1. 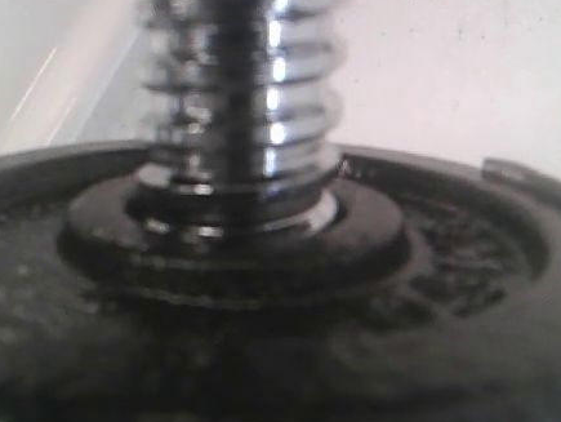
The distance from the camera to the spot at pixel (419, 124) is 8.4 inches.
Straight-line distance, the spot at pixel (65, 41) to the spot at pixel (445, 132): 5.0 inches.
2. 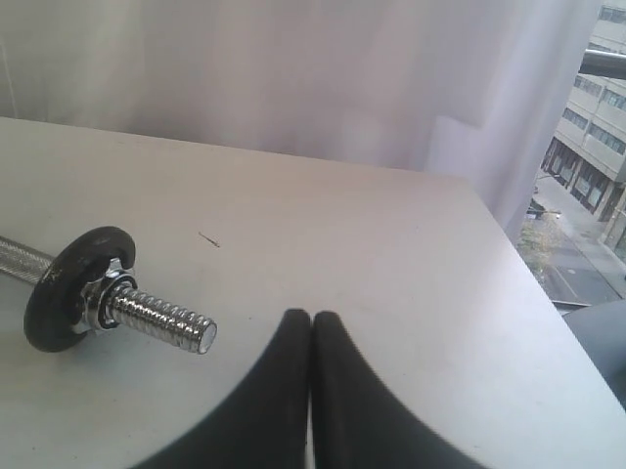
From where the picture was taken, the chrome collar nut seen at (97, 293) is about 12.6 inches away.
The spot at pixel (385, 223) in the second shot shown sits 22.2 inches from the camera.
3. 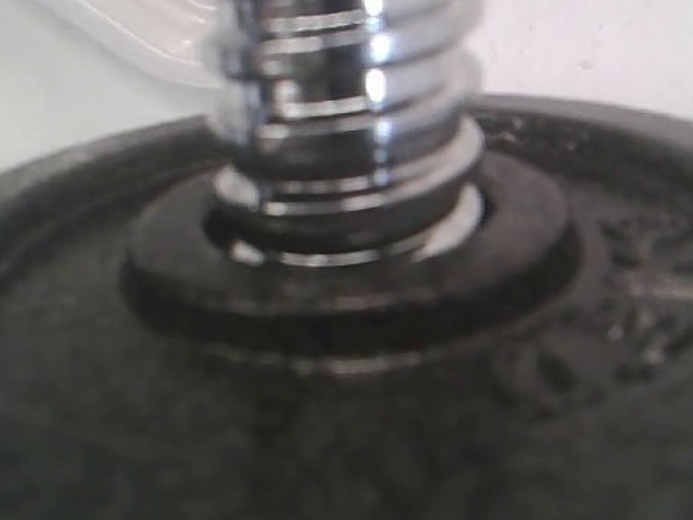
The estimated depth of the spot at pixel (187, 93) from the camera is 7.1 inches.
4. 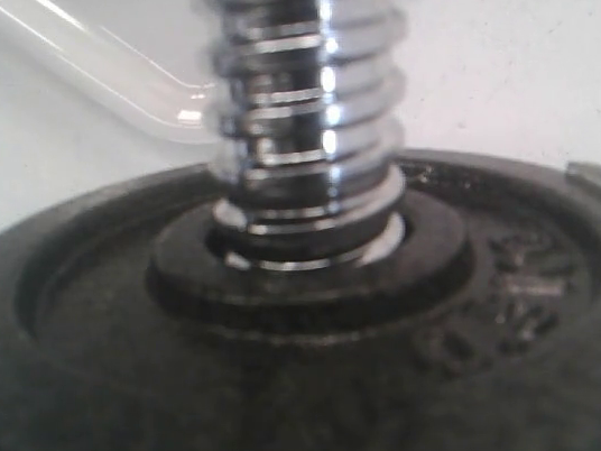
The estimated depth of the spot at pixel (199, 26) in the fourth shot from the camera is 7.3 inches.
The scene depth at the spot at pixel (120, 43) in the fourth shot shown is 7.2 inches.
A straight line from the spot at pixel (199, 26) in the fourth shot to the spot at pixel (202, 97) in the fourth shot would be 0.9 inches long.
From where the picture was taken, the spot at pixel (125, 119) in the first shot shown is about 7.7 inches away.
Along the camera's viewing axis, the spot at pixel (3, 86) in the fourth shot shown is 7.1 inches out.
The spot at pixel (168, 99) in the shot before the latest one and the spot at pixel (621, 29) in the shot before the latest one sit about 4.3 inches from each other.
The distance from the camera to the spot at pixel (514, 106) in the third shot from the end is 28.0 inches.
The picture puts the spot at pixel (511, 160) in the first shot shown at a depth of 8.5 inches.
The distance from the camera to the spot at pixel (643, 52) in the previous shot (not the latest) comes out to 7.2 inches.
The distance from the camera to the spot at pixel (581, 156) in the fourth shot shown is 7.4 inches.
